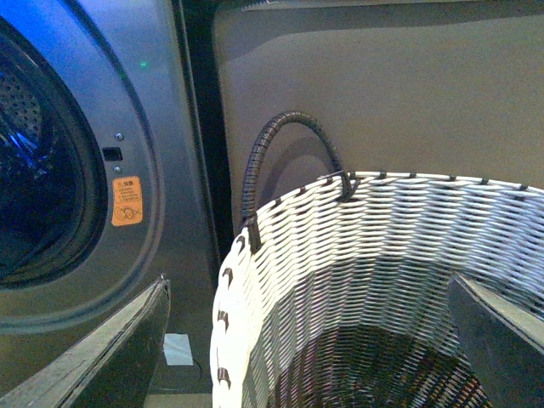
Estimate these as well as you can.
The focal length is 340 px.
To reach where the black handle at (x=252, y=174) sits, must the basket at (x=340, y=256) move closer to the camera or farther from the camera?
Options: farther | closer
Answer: closer
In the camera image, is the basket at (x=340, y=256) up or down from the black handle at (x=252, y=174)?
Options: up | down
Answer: down
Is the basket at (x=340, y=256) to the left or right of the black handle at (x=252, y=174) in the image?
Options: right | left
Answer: right
